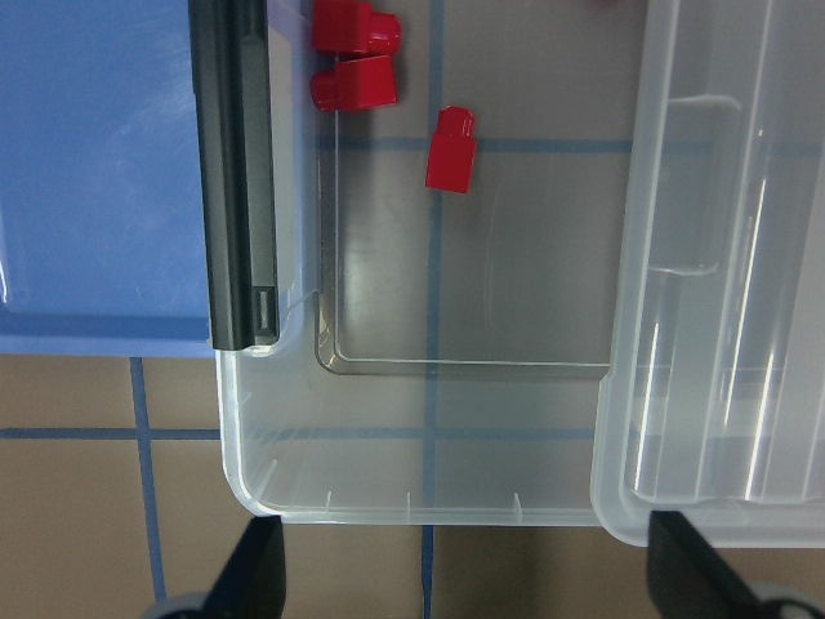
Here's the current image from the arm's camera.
The approach-axis offset between the TCP and the red block seen at 451,147 is 27.0 cm.
